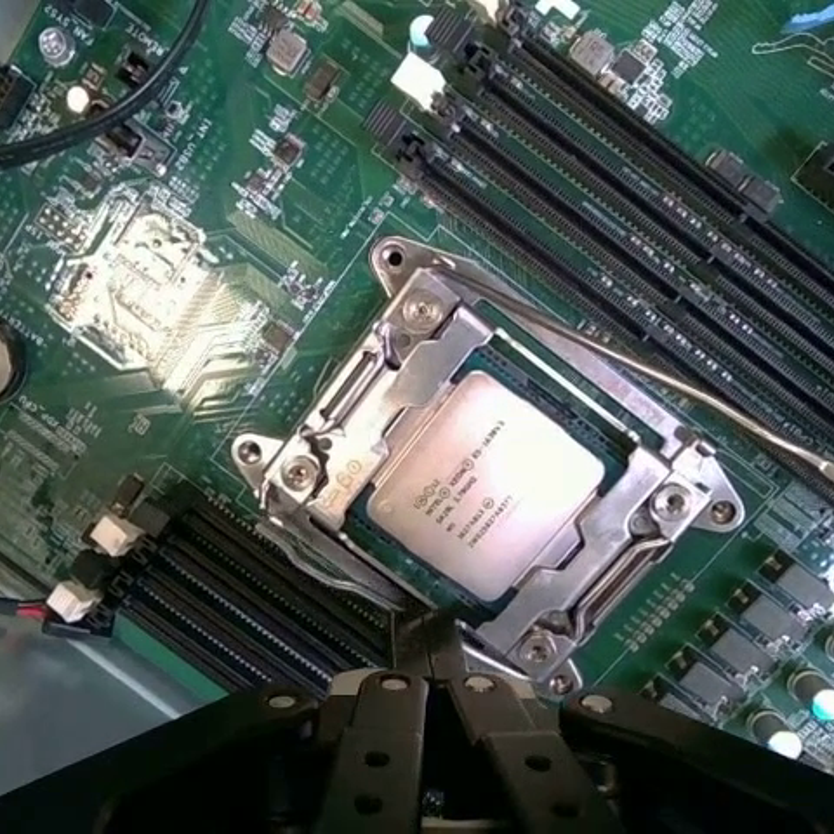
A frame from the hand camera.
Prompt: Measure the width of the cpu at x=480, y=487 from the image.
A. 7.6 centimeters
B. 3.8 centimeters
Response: B

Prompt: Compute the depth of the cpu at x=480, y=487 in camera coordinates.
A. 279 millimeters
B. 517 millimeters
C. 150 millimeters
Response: C

